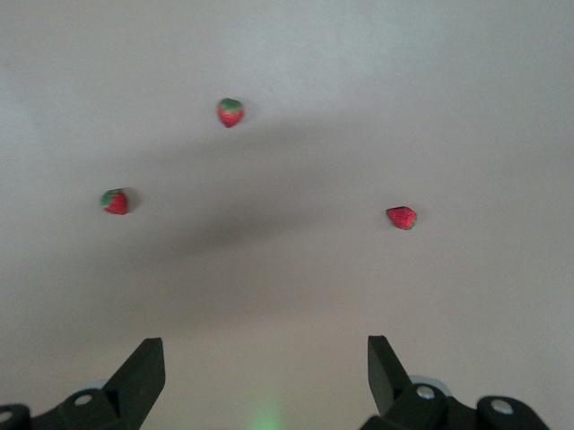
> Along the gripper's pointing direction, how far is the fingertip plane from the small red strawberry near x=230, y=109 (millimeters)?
281 mm
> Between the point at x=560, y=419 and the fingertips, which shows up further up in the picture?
the fingertips
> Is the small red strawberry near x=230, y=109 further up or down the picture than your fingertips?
up
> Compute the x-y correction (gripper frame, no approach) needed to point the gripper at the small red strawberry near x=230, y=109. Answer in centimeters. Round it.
left: 6 cm and up: 16 cm
